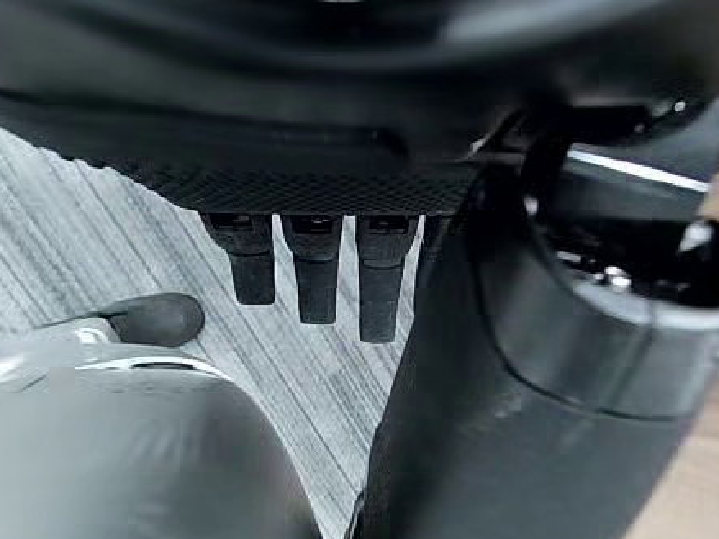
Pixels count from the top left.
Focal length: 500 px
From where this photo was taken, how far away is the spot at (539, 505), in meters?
0.062
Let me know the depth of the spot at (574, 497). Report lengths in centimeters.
6.1
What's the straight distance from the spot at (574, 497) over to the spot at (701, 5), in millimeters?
54
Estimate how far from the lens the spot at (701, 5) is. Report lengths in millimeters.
46
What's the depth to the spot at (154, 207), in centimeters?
60.8
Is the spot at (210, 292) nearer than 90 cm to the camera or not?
yes
